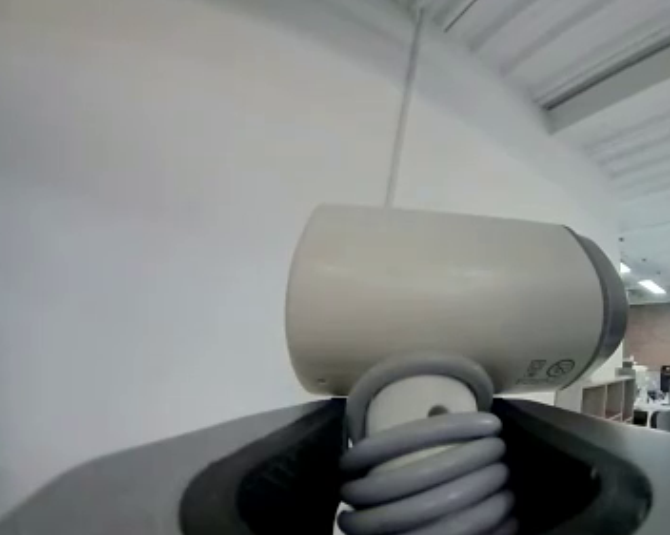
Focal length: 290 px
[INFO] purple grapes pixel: not in this picture
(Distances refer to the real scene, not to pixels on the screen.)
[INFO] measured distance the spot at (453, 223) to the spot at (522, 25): 170.4 cm
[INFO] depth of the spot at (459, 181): 102.9 cm
